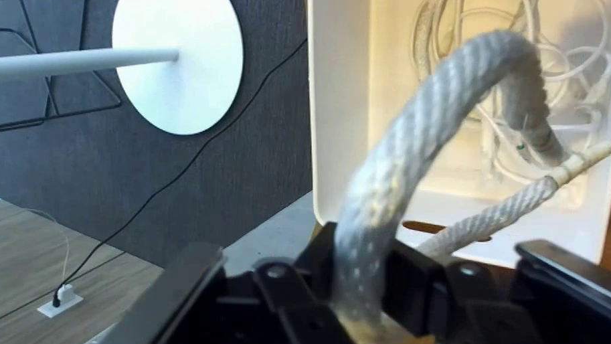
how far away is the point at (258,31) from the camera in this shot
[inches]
Roughly 62.9 inches.
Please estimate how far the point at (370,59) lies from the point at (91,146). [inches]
Roughly 68.9 inches.
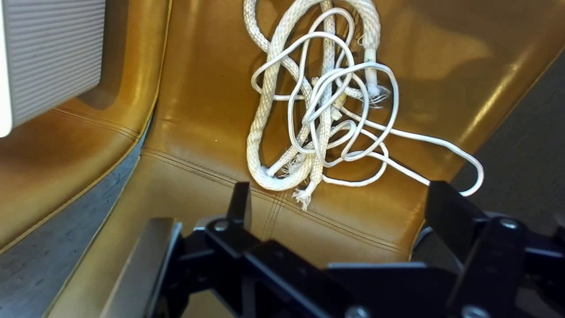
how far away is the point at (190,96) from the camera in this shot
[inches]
Roughly 17.7 inches.
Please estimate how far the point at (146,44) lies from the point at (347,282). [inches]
Roughly 16.8 inches.
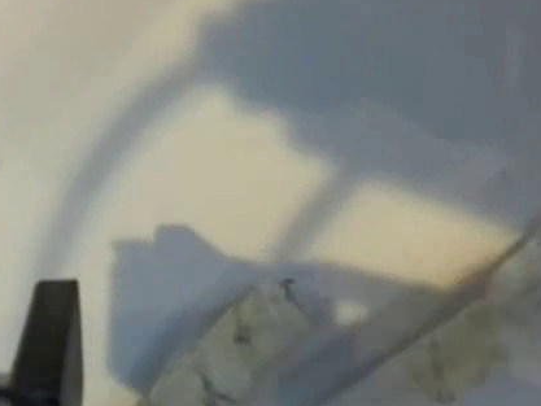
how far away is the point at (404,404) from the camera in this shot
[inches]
Roughly 8.2 inches.
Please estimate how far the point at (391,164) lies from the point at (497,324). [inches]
Roughly 1.6 inches.
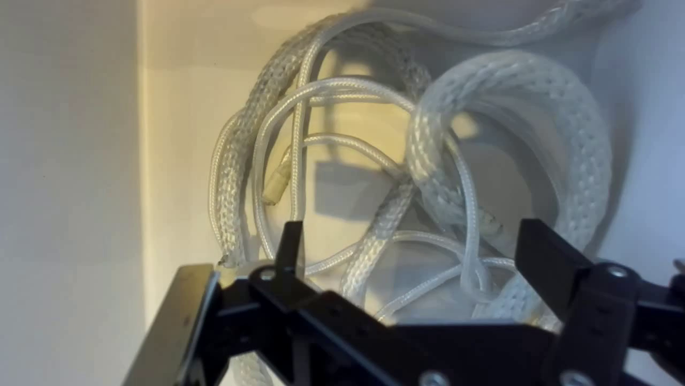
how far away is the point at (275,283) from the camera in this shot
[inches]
Roughly 4.4 inches.
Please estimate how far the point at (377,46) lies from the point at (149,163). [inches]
Roughly 6.7 inches.
